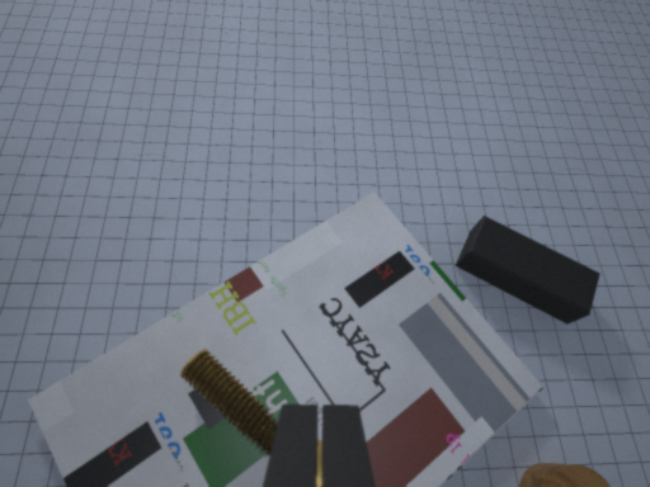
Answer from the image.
Report the depth value at the block at pixel (528, 270). (in inches) Answer in JSON.
=> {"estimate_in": 8.8}
Report the depth value at the bolt at pixel (235, 402). (in inches) Answer in JSON.
=> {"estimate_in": 7.0}
Report the depth value at the book at pixel (298, 346). (in inches) Answer in JSON.
=> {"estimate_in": 8.1}
Report the depth value at the surface at (476, 199). (in inches) Answer in JSON.
=> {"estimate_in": 10.5}
